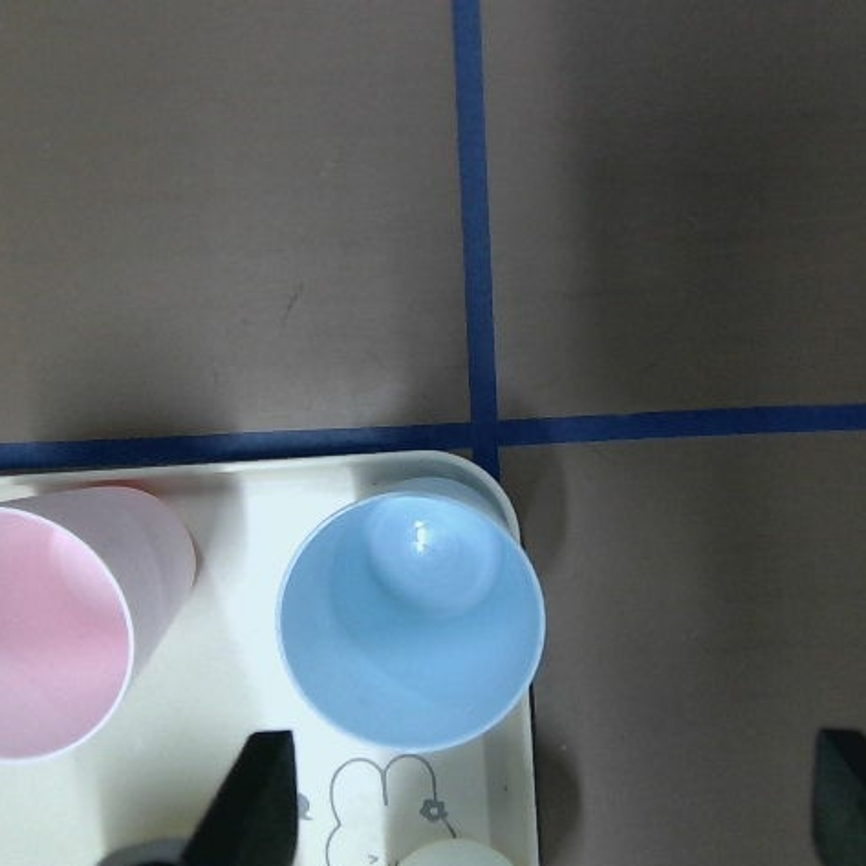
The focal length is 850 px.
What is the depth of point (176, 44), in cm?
30.1
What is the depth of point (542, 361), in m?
0.317
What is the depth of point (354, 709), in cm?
25.6
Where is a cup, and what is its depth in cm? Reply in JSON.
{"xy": [43, 599], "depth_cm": 30.3}
